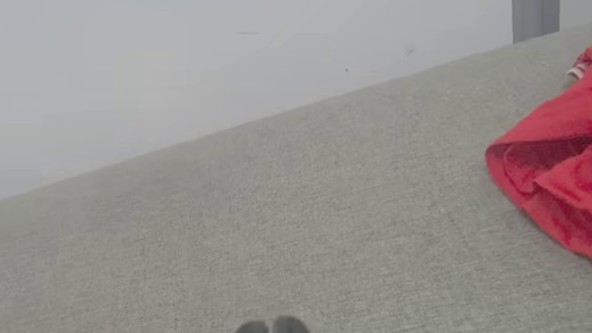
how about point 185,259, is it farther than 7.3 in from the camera Yes.
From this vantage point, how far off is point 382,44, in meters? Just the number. 0.605
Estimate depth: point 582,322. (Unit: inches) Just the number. 7.8
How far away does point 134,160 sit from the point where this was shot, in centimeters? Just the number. 43.7
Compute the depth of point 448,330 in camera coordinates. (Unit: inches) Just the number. 8.1
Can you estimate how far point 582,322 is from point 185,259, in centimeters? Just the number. 18.1
